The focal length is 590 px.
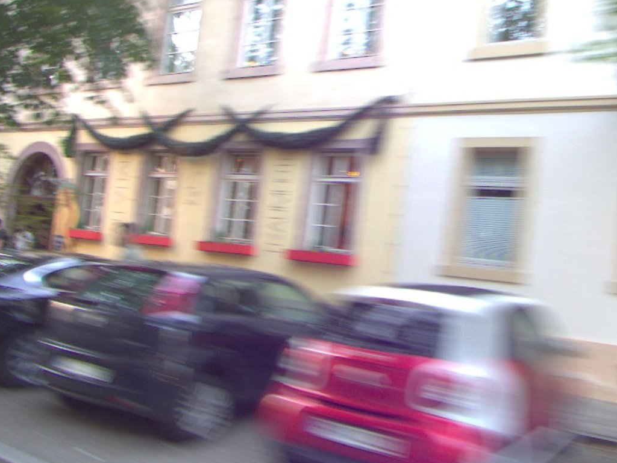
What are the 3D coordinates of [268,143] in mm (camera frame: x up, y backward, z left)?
(1645, -12200, 740)

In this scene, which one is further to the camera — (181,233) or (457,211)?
(181,233)

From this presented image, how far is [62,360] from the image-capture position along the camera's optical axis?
5.36m

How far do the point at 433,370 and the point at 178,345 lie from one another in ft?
7.41

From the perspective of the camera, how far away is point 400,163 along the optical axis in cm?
1063

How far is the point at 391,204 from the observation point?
34.9 ft

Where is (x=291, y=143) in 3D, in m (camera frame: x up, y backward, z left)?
(1.60, -11.81, 0.29)

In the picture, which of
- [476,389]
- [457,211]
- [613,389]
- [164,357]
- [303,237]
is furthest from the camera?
[303,237]

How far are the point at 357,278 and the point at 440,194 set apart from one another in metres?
2.12

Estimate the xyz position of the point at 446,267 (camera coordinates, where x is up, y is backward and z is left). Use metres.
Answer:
(-0.58, -9.77, -2.32)

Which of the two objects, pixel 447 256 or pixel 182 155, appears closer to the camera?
pixel 447 256

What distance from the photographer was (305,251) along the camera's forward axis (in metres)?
11.5

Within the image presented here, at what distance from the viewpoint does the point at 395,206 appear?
10.6 m

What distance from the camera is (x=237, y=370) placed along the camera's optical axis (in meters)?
5.47

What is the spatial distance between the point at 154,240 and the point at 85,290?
819 centimetres

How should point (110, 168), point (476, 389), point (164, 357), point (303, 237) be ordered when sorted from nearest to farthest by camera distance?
point (476, 389) < point (164, 357) < point (303, 237) < point (110, 168)

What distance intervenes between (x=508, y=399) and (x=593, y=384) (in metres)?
5.13

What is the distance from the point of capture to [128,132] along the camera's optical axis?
15.2 m

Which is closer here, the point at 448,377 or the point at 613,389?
the point at 448,377

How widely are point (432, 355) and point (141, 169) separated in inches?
477

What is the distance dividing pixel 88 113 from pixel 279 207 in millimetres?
6736

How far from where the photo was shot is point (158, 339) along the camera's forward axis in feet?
16.1

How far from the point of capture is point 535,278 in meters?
8.90
